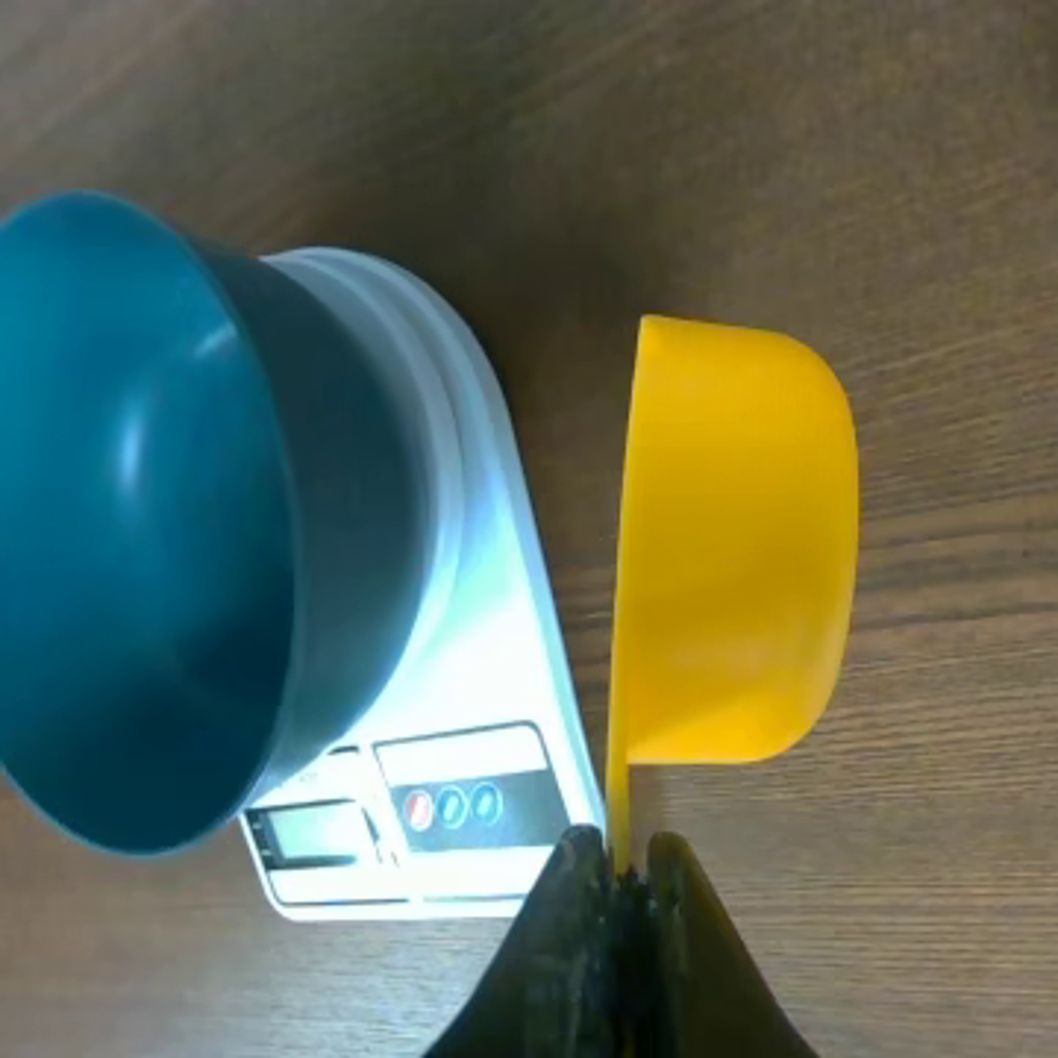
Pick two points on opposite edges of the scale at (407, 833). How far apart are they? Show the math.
Real span ≈ 20.4 cm
Edge pixels: (423, 286), (423, 918)
Span in the image = 918 - 286 = 632 px
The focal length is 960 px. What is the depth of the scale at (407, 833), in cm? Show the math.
Distance = focal length × real span / span in the image = 960 × 20.4 / 632 = 31.0 cm
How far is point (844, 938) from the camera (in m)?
0.261
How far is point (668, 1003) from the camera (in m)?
0.063
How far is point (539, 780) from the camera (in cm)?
28.2
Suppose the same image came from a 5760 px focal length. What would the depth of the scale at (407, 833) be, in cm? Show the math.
Distance = focal length × real span / span in the image = 5760 × 20.4 / 632 = 185.9 cm
